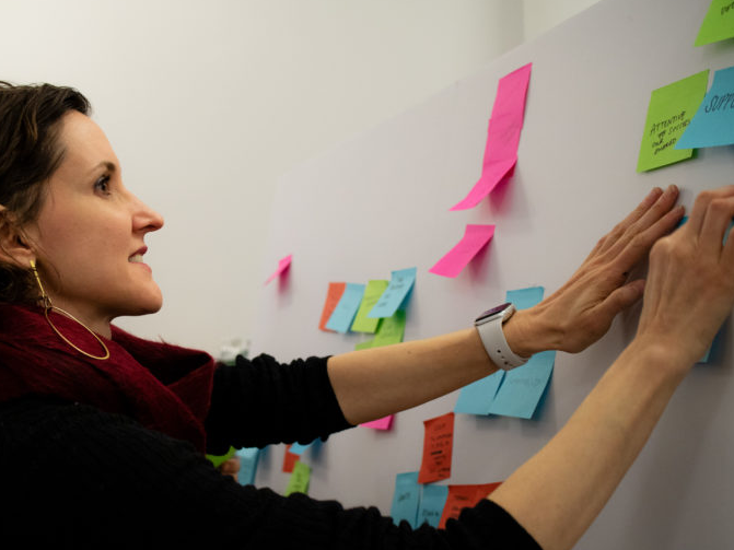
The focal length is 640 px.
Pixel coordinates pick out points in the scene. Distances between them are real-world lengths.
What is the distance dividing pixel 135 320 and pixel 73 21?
97 cm

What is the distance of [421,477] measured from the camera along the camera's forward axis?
974 millimetres

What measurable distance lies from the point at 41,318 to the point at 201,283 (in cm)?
152

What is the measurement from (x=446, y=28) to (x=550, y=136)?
6.69 ft

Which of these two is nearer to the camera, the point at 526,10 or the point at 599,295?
the point at 599,295

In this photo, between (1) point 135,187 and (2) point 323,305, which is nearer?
(2) point 323,305

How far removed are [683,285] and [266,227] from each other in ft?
6.12

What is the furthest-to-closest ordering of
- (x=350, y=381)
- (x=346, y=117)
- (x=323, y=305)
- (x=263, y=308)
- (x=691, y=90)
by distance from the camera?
(x=346, y=117), (x=263, y=308), (x=323, y=305), (x=350, y=381), (x=691, y=90)

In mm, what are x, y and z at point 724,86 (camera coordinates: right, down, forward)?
(355, -186, 627)

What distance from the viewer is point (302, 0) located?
2.43 meters

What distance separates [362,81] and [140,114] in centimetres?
87

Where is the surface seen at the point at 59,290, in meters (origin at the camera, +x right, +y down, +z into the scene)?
(-0.36, 0.02, 0.76)

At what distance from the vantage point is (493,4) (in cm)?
276

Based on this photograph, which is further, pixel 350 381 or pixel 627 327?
pixel 350 381

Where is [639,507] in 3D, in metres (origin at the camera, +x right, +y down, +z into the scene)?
(0.28, 0.24, 0.65)

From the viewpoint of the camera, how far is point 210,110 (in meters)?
2.24

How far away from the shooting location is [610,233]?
702 mm

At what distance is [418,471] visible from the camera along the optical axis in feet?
3.25

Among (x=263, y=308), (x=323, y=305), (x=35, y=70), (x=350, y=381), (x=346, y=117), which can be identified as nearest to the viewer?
(x=350, y=381)

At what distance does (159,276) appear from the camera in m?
2.10

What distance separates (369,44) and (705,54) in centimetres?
203

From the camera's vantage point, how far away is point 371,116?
2.53m

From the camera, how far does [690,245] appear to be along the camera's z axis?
58 cm
